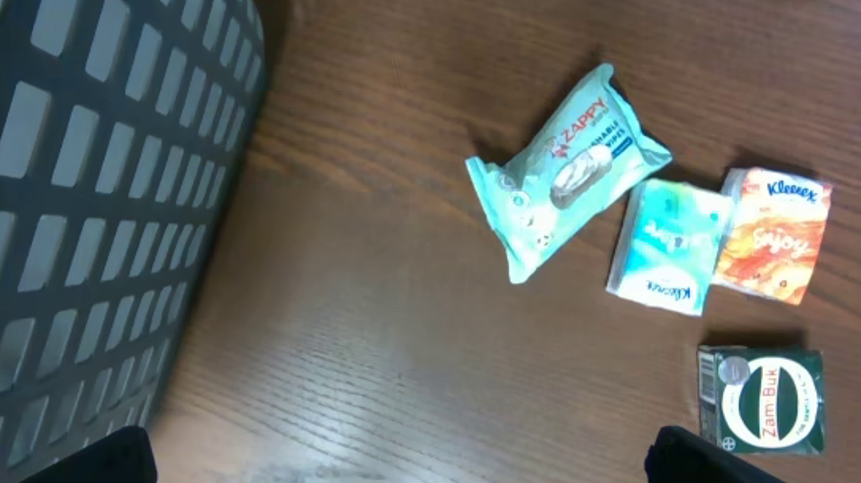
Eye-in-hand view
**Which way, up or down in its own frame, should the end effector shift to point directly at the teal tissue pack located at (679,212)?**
down

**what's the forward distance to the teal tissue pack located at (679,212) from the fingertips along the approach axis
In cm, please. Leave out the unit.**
21.7

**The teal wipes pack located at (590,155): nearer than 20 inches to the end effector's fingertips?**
yep

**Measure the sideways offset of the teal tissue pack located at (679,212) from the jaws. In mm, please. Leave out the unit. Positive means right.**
168

